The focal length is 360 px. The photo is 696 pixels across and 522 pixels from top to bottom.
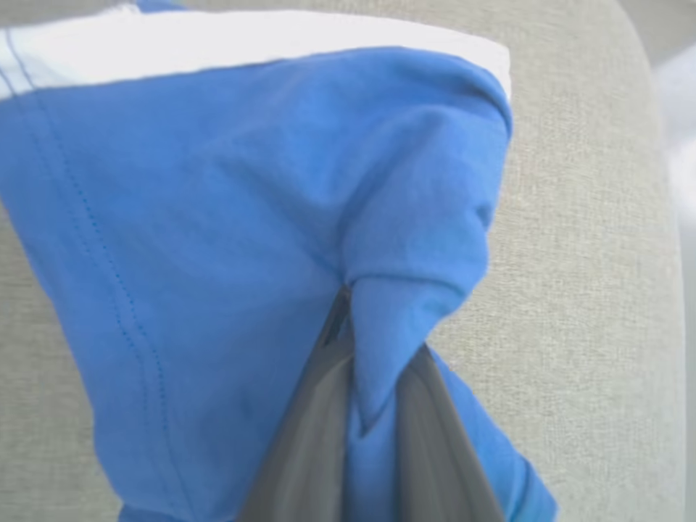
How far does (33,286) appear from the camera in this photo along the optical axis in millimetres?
136

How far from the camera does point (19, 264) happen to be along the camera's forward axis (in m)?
0.137

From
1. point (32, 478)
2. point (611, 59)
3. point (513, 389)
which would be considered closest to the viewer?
point (32, 478)

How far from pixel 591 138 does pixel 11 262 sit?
0.971 ft

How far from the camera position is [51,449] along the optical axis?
0.131 metres

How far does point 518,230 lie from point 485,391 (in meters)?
0.088

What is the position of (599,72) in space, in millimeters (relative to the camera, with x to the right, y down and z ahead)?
(148, -111, 202)

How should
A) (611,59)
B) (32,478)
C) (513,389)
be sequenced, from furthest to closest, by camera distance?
1. (611,59)
2. (513,389)
3. (32,478)

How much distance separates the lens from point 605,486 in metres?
0.183

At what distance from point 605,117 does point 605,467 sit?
19.9 centimetres

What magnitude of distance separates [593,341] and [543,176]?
98 millimetres

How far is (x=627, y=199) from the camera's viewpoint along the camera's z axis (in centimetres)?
21.5

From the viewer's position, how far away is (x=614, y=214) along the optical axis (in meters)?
0.214

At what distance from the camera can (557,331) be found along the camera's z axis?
19.1 cm

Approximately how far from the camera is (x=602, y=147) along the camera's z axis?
8.29 inches

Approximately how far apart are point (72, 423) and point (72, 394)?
1.1cm

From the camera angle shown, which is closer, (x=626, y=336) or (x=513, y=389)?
(x=513, y=389)

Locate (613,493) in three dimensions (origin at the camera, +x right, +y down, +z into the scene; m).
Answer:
(0.143, 0.125, 0.184)

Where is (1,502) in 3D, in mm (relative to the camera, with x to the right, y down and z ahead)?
(-127, 88, 126)

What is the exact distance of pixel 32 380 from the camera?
13.3 centimetres

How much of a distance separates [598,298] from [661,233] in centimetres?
6.7

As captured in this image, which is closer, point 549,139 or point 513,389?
point 513,389
